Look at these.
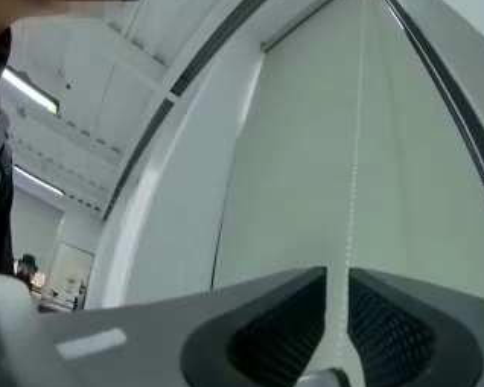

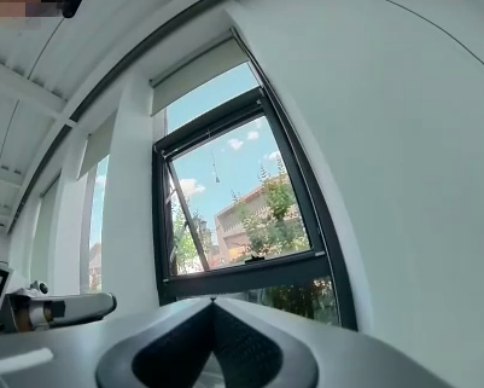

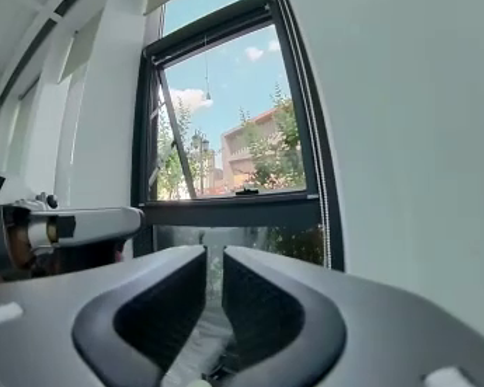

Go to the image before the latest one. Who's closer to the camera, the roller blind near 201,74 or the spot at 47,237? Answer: roller blind near 201,74
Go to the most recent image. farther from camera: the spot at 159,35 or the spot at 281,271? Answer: spot at 159,35
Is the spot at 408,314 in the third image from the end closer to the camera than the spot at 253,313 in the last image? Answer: Yes.
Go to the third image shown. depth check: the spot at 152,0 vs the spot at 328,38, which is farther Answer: spot at 152,0
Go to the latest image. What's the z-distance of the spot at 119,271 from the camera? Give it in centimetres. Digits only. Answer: 7.4
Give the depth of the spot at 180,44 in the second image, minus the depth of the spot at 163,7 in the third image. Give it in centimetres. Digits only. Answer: 18.0
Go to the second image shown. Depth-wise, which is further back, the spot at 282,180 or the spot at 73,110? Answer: spot at 73,110
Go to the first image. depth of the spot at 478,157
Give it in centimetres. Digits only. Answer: 20.2
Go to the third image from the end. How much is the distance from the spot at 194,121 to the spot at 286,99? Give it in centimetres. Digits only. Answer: 34.2
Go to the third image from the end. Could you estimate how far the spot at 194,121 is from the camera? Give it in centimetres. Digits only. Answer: 84.7
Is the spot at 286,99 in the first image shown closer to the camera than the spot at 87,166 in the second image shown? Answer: Yes.
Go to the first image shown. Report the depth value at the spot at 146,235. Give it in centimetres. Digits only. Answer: 66.6
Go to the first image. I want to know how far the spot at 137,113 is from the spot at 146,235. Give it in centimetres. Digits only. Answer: 206.4
